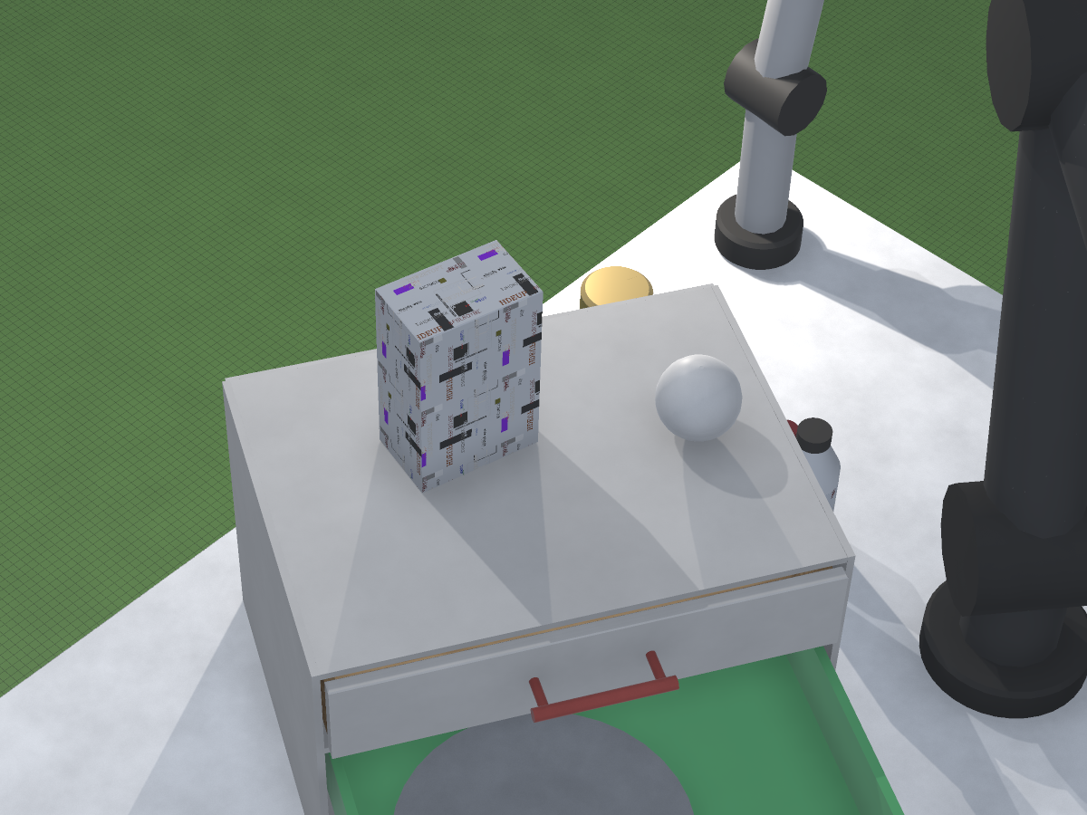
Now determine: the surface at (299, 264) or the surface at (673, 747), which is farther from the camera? The surface at (299, 264).
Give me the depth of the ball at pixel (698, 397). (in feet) ~6.3 feet.
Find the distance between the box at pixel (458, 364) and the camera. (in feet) ~6.0 feet.
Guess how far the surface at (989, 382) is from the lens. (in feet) ~7.8 feet.
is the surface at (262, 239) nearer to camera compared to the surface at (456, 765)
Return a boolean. False
